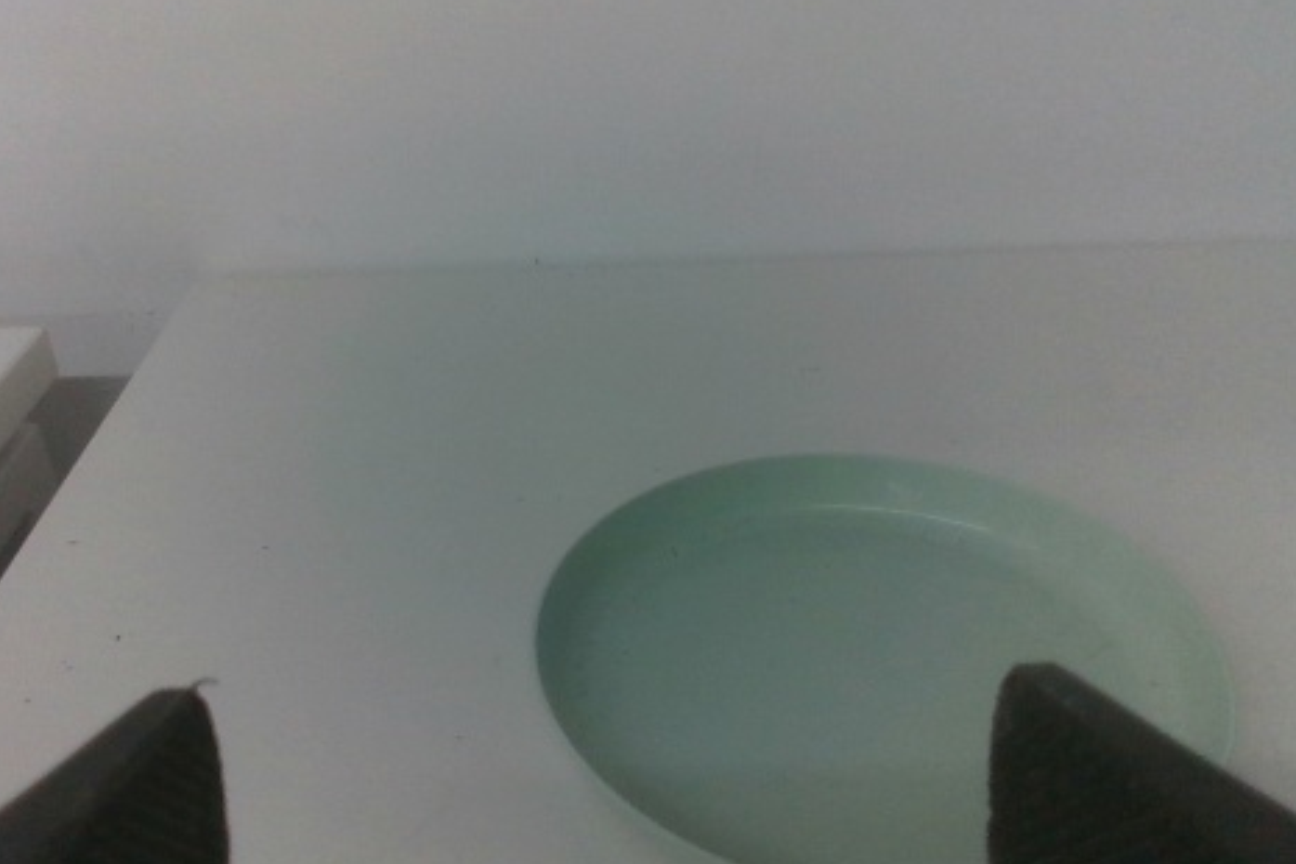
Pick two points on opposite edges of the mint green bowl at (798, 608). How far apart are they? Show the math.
Real span ≈ 18.7 cm
Edge pixels: (544, 692), (1227, 692)
Span in pixels = 1227 - 544 = 683 px
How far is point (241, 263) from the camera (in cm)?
63.1
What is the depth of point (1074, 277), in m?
0.599
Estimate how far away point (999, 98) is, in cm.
58.7
